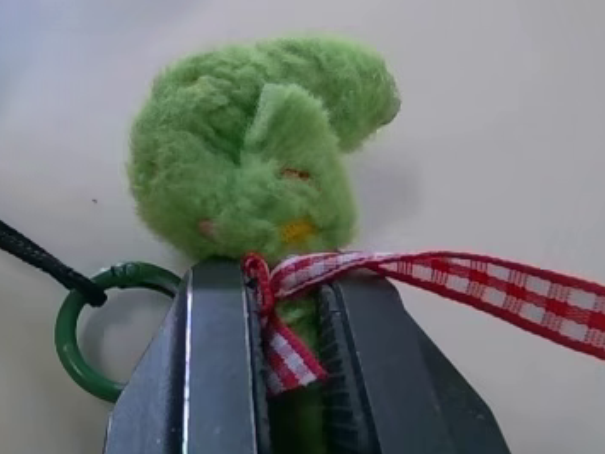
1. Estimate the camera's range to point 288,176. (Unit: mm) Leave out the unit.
100
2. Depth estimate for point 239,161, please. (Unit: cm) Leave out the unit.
10.3
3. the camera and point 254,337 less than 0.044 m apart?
no
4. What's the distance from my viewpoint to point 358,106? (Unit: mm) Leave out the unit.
120
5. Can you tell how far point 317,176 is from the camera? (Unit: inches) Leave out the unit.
4.1
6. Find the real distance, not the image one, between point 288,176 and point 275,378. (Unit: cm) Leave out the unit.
3.4
